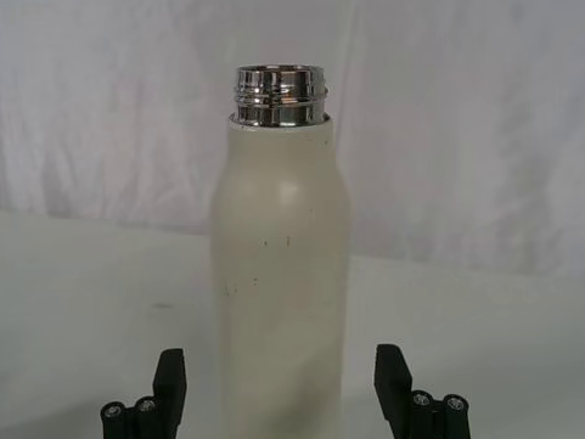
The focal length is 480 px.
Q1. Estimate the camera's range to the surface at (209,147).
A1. 610 mm

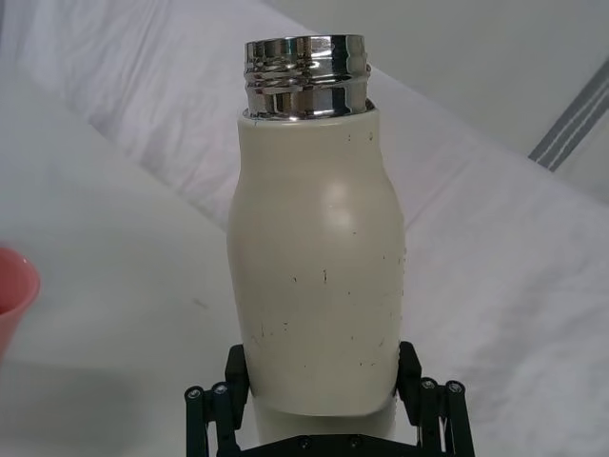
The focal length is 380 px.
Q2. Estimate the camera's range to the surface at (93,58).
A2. 653 mm

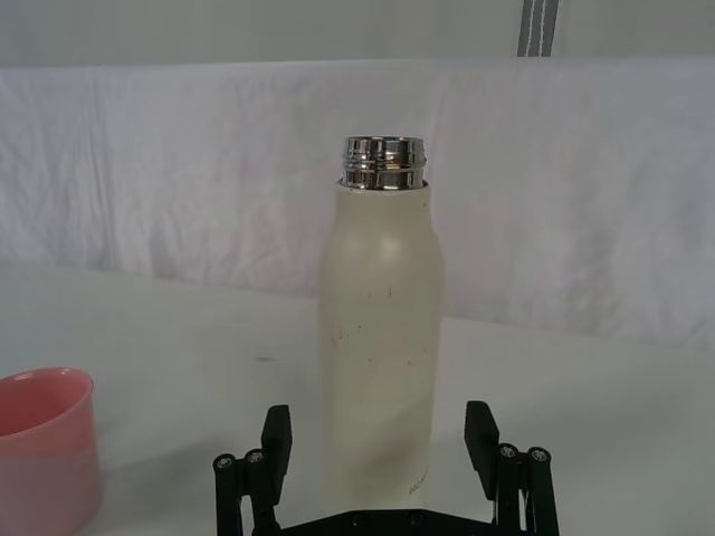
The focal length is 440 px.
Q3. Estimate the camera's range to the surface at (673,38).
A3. 619 mm

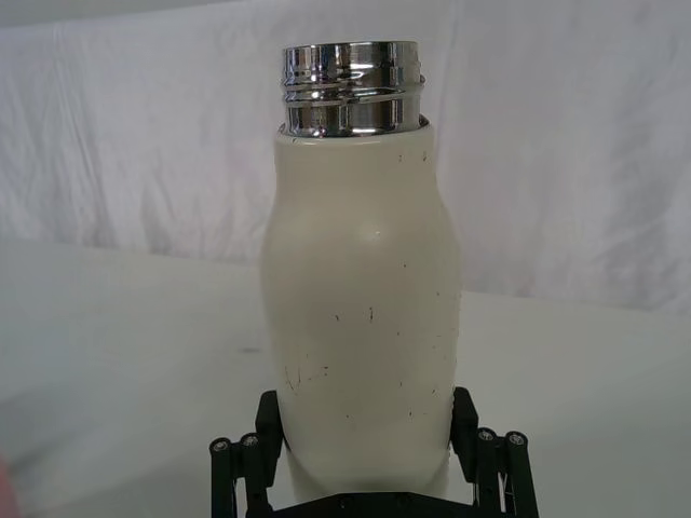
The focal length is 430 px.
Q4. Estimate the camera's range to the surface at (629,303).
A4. 475 mm

